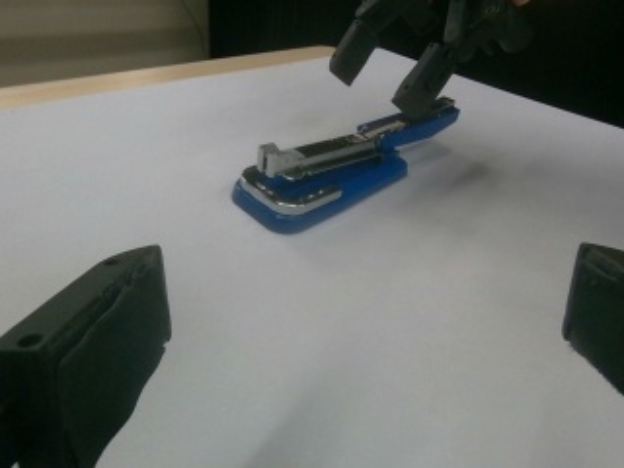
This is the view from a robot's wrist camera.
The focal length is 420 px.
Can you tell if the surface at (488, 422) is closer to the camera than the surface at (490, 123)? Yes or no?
Yes.

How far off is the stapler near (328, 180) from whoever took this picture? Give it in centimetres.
About 27 centimeters.

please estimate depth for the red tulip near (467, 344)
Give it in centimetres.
Red tulip not found.

